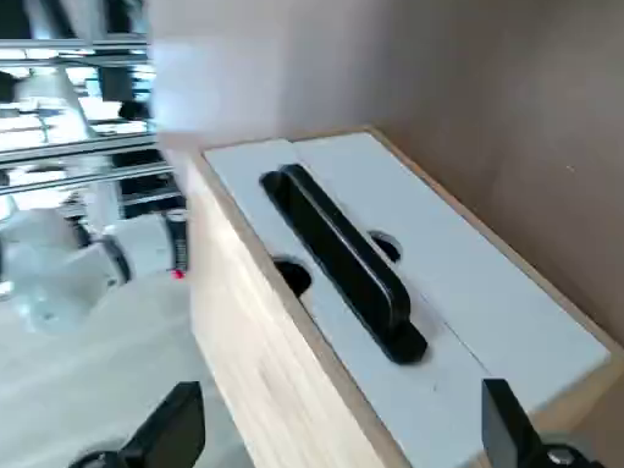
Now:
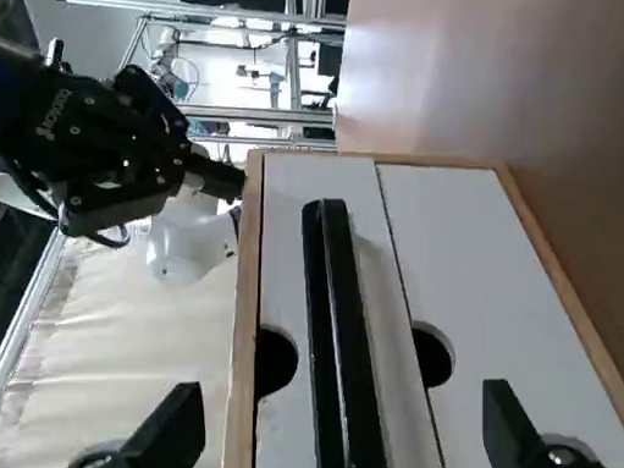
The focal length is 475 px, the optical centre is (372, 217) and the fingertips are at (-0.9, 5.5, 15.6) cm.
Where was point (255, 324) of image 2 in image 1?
[269, 258]
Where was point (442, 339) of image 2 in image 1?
[385, 238]
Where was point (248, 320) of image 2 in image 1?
[263, 256]
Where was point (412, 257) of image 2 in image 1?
[344, 195]
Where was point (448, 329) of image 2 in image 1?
[388, 229]
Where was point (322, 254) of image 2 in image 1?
[302, 200]
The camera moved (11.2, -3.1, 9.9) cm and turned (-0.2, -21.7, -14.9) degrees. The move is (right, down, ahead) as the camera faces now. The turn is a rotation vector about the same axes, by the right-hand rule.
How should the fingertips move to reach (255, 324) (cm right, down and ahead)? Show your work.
In image 1: (269, 258)
Lens distortion: small
Without the rotation = (269, 258) rotated by (0.2, 21.7, 14.9) degrees = (442, 252)
Disparity in x = 442 - 255 = 187 px
Pixels from centre = 442 - 372 = 70 px
Depth = (focal length × move right - pixels from centre × move ahead) / disparity = (475 × 11.2 - 70 × 9.9) / 187 = (5320 - 693) / 187 = 4627 / 187 = 24.7 cm
Right of the camera = (x - centre x) × depth / focal length = (255 - 372) × 24.7 / 475 = -6.1 cm
Down from the camera = (y - centre y) × depth / focal length = (324 - 217) × 24.7 / 475 = 5.6 cm
Offset = (right, down, depth) - fingertips = (-6.1, 5.6, 24.7) - (-0.9, 5.5, 15.6) = (-5.2, 0.1, 9.1) cm
Between the fingers? no
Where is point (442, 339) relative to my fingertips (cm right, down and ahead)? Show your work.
In image 1: (385, 238)
Lens distortion: small
Without the rotation = (385, 238) rotated by (0.2, 21.7, 14.9) degrees = (568, 266)
Disparity in x = 568 - 442 = 126 px
Pixels from centre = 568 - 372 = 196 px
Depth = (focal length × move right - pixels from centre × move ahead) / disparity = (475 × 11.2 - 196 × 9.9) / 126 = (5320 - 1940.4) / 126 = 3379.6 / 126 = 26.8 cm
Right of the camera = (x - centre x) × depth / focal length = (442 - 372) × 26.8 / 475 = 3.9 cm
Down from the camera = (y - centre y) × depth / focal length = (339 - 217) × 26.8 / 475 = 6.9 cm
Offset = (right, down, depth) - fingertips = (3.9, 6.9, 26.8) - (-0.9, 5.5, 15.6) = (4.8, 1.4, 11.2) cm
Between the fingers? no
